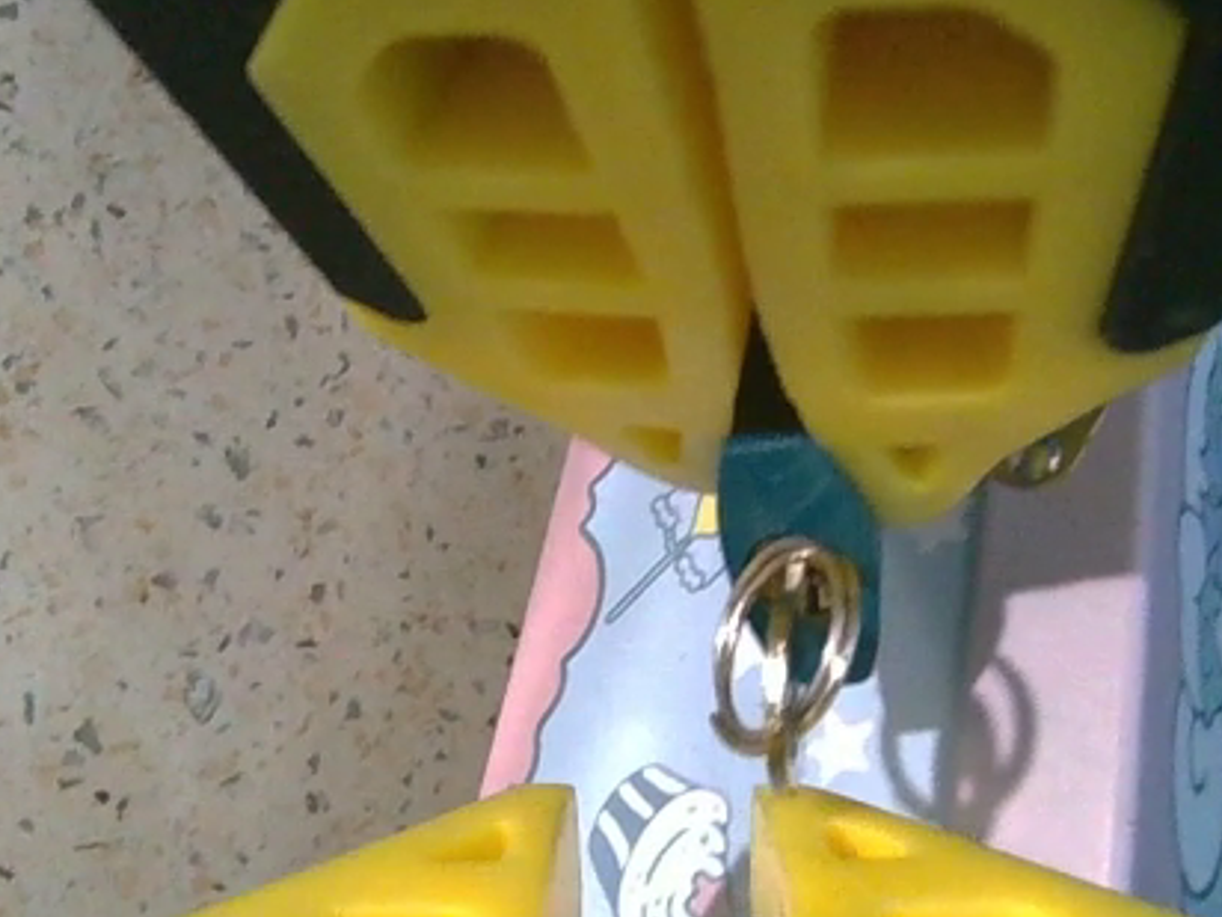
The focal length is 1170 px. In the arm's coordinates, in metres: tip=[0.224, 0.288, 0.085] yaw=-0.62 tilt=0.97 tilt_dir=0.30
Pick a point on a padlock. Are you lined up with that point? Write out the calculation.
Padlock: pixel (790, 497)
Going straight down, the gripper lands at: (277, 794)
Offset right in the picture: about -0.003 m
Offset up in the picture: about 0.025 m
Picture right, in the arm's axes = (cos(yaw), sin(yaw)) = (cos(-0.62), sin(-0.62)) = (0.814, -0.581)
Picture up, in the arm's axes = (-sin(yaw), cos(yaw)) = (0.581, 0.814)
Move = offset right * picture right + offset up * picture up = -0.003 * (0.814, -0.581) + 0.025 * (0.581, 0.814) = (0.012, 0.022) m
Target = tip + move = (0.224, 0.288) + (0.012, 0.022) = (0.236, 0.310) m
Distance to move = sqrt(0.012^2 + 0.022^2) = 0.025 m
Lined up (within 0.02 m)? 0.025 >= 0.02, so no
